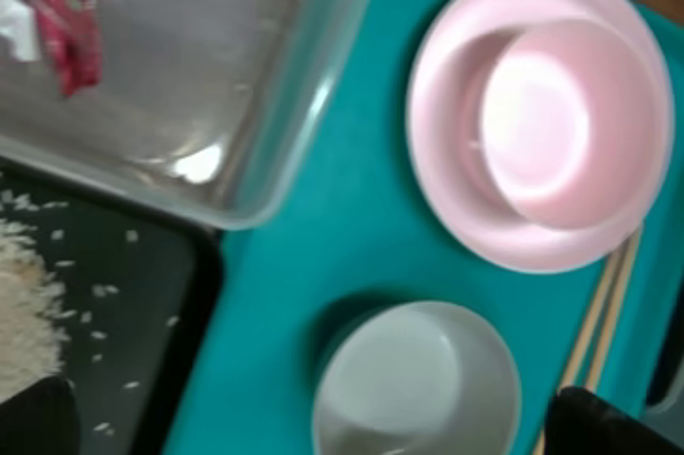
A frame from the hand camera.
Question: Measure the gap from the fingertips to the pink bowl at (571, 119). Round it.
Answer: 35 centimeters

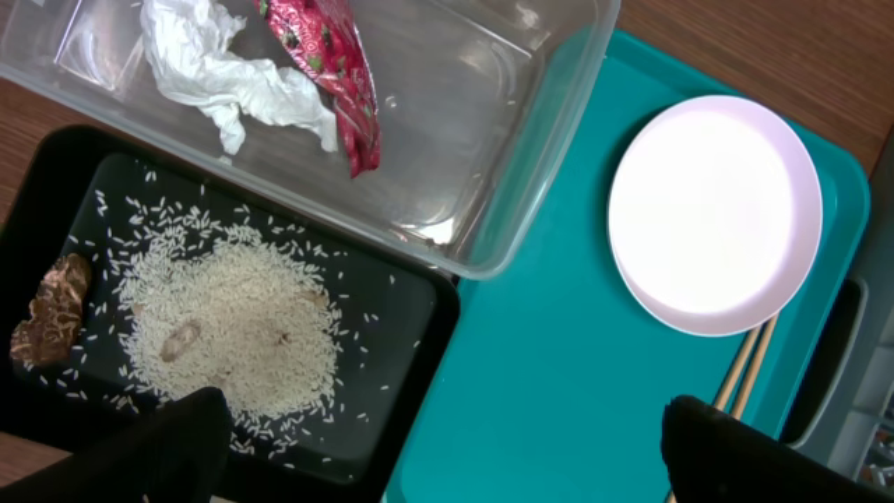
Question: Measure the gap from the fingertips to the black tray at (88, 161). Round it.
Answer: 32 centimeters

